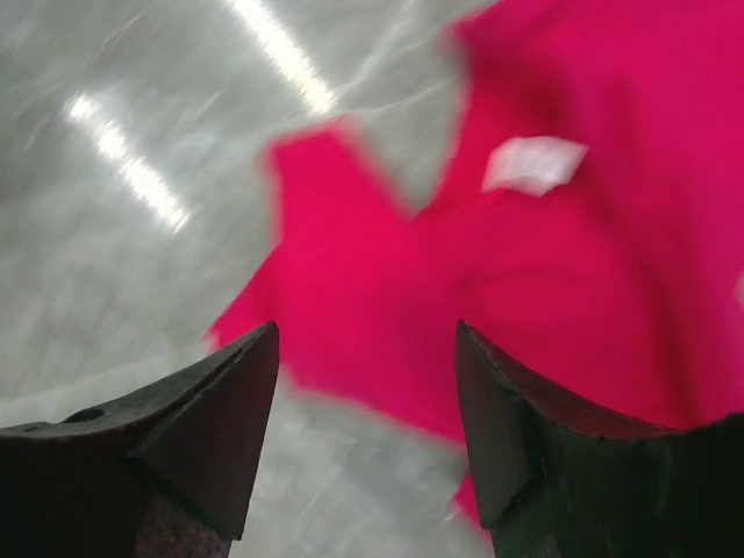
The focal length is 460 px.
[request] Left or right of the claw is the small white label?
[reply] right
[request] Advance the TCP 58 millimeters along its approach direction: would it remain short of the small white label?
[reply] yes
